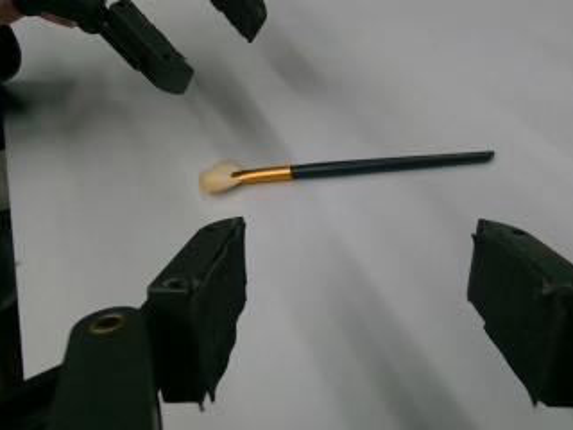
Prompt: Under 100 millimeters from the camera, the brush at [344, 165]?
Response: no

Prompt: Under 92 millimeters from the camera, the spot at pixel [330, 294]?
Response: no

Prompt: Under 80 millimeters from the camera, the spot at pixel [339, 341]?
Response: no

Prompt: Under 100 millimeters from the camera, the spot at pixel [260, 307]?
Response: no

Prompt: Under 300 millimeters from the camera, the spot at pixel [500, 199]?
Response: yes

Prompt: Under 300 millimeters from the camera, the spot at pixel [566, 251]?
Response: yes

